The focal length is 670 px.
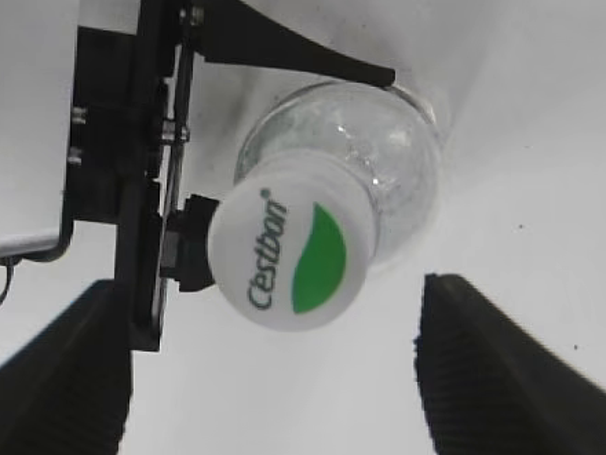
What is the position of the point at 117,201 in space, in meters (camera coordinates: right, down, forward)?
(-0.061, -0.008, 0.222)

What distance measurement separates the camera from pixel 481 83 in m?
0.285

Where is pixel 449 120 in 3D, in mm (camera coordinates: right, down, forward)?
(63, -46, 291)

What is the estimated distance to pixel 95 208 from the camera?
0.729ft

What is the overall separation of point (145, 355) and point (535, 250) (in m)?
0.196

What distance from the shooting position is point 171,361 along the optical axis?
1.138ft

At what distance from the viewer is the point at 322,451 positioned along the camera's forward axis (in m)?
0.342

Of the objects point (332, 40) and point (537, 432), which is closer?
point (537, 432)

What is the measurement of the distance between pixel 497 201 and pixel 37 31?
8.21 inches

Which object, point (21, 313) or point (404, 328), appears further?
point (21, 313)

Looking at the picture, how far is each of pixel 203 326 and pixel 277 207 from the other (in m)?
0.222

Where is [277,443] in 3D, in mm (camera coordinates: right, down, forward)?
(-13, 107, 346)

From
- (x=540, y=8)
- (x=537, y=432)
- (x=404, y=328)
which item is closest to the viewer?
(x=537, y=432)

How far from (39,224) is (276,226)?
6.6 cm

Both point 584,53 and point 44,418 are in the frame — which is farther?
point 584,53

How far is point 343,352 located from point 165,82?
0.520 ft

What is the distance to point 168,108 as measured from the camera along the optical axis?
0.788 ft

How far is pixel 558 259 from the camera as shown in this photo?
297 mm

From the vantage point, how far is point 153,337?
25.5 cm

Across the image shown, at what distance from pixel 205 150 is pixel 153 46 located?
105 millimetres

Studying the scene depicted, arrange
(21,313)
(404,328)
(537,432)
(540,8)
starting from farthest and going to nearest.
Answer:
(21,313), (404,328), (540,8), (537,432)

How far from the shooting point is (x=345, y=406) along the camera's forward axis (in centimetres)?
33.4

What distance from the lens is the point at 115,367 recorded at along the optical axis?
0.362 ft
